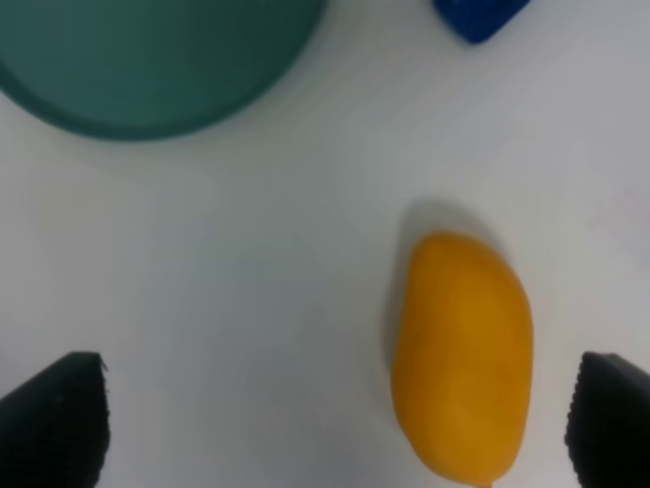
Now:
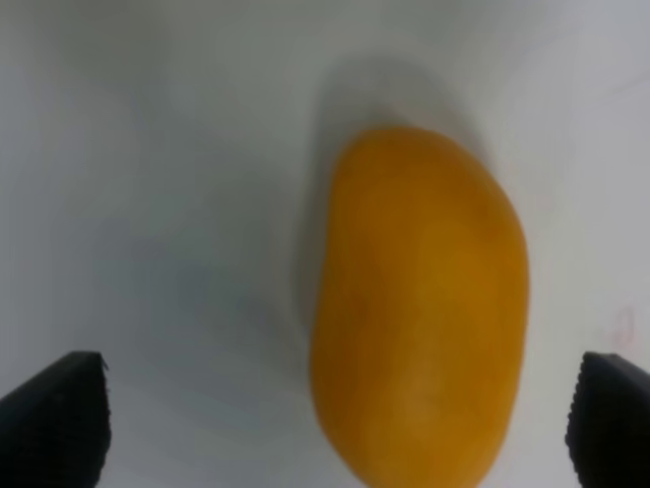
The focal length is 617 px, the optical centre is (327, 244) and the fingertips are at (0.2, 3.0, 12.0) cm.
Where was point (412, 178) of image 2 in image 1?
[460, 258]
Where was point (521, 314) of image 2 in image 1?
[531, 350]
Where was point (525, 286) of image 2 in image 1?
[533, 332]
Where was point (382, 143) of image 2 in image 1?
[443, 241]
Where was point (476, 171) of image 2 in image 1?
[498, 262]
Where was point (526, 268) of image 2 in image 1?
[534, 322]
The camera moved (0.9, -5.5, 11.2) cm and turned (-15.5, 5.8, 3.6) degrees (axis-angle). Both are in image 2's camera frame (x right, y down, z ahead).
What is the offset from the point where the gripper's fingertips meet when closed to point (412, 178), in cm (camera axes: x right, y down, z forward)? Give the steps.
Match in image 1: (460, 258)
Lens distortion: small
Without the rotation = (460, 258) rotated by (15.5, -5.8, -3.6) degrees = (394, 82)
Parallax in y = 82 − 178 = -96 px
Pixels from centre = 82 − 244 = -162 px
Depth = (focal length × move down − pixels from centre × move ahead) ÷ parallax = (617 × (-5.5) − (-162) × 11.2) ÷ (-96) = (-3393.5 − (-1814.4)) ÷ (-96) = -1579.1 ÷ (-96) = 16.4 cm
Right of the camera = (x − centre x) × depth ÷ focal length = (412 − 327) × 16.4 ÷ 617 = 2.3 cm
Down from the camera = (y − centre y) × depth ÷ focal length = (178 − 244) × 16.4 ÷ 617 = -1.8 cm
From the fingertips = (right, down, depth) − fingertips = (2.3, -1.8, 16.4) − (0.2, 3.0, 12.0) = (2.1, -4.8, 4.4) cm
If I closed now, would that point be between the fingertips? no
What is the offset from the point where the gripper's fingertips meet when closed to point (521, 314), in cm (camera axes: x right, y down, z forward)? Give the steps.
Match in image 1: (531, 350)
Lens distortion: small
Without the rotation = (531, 350) rotated by (15.5, -5.8, -3.6) degrees = (463, 171)
Parallax in y = 171 − 314 = -143 px
Pixels from centre = 171 − 244 = -73 px
Depth = (focal length × move down − pixels from centre × move ahead) ÷ parallax = (617 × (-5.5) − (-73) × 11.2) ÷ (-143) = (-3393.5 − (-817.6)) ÷ (-143) = -2575.9 ÷ (-143) = 18.0 cm
Right of the camera = (x − centre x) × depth ÷ focal length = (521 − 327) × 18.0 ÷ 617 = 5.7 cm
Down from the camera = (y − centre y) × depth ÷ focal length = (314 − 244) × 18.0 ÷ 617 = 2.0 cm
From the fingertips = (right, down, depth) − fingertips = (5.7, 2.0, 18.0) − (0.2, 3.0, 12.0) = (5.5, -1.0, 6.0) cm
If I closed now, would that point be between the fingertips? no
